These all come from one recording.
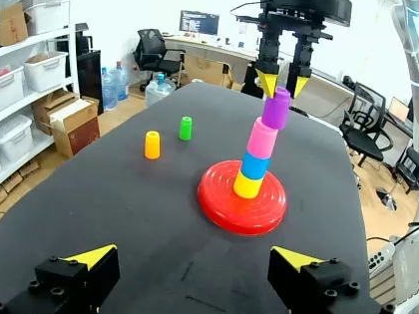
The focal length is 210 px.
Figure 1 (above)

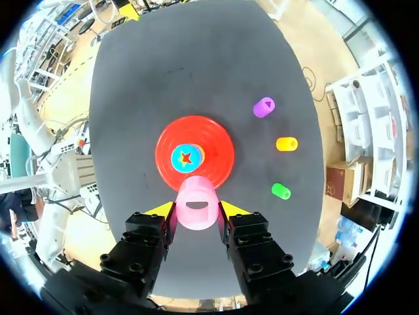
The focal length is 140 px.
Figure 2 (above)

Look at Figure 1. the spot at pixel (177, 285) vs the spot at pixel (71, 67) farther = the spot at pixel (71, 67)
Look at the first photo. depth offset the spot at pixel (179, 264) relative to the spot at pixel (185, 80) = -232.9 centimeters
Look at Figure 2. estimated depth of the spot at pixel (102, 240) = 115.3 centimeters
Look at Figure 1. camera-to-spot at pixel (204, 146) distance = 54.0 centimeters
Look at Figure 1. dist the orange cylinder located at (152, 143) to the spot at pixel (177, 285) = 30.0 centimeters
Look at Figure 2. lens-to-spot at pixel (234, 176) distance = 30.4 centimeters
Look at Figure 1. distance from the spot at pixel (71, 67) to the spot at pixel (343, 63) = 300.1 centimeters
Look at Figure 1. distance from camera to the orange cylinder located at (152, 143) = 45.3 centimeters
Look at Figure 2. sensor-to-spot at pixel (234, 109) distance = 30.0 centimeters
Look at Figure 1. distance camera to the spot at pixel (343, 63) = 216.3 centimeters
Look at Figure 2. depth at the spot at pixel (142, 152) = 31.5 centimeters
